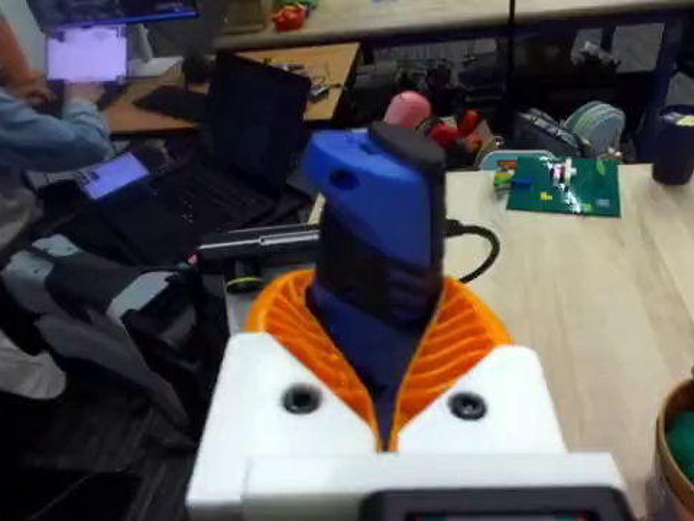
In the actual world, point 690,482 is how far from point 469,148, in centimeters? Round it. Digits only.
84
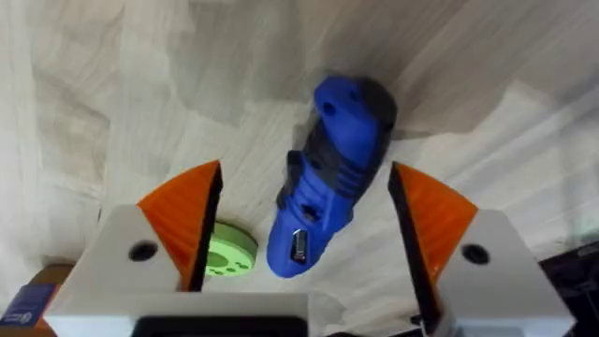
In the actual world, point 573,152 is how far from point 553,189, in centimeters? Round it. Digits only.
4
